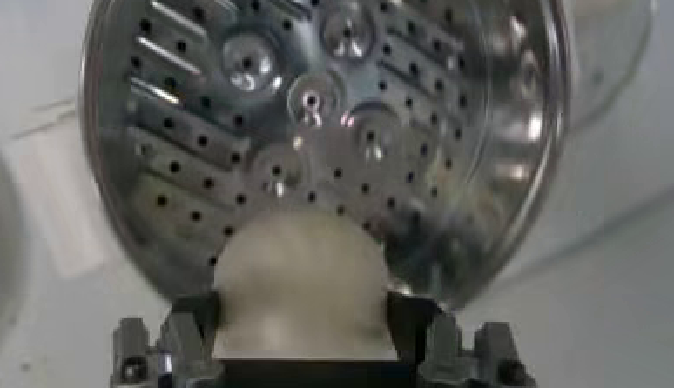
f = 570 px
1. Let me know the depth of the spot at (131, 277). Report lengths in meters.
approximately 0.503 m
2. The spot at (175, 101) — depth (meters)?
approximately 0.344 m
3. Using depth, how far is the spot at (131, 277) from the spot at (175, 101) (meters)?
approximately 0.224 m
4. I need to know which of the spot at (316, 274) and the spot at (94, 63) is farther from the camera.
the spot at (94, 63)
